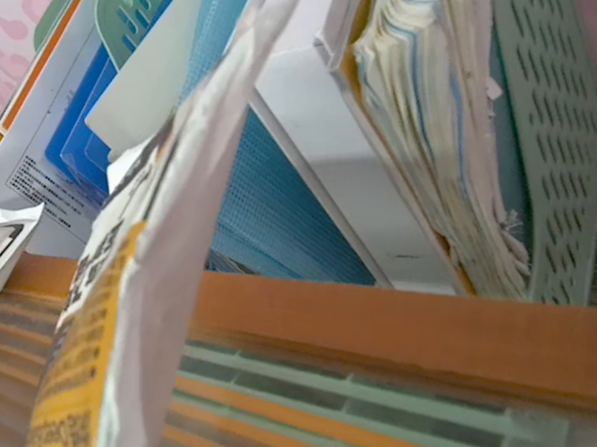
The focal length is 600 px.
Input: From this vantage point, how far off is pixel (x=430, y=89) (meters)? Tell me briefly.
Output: It's roughly 0.273 metres from the lens.
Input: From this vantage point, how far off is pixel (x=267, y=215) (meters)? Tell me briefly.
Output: It's roughly 0.356 metres from the lens.
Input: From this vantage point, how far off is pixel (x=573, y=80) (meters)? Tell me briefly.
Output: It's roughly 0.441 metres from the lens.
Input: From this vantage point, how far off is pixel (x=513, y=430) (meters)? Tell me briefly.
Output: It's roughly 0.140 metres from the lens.
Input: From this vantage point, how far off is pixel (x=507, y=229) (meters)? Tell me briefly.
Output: It's roughly 0.356 metres from the lens.
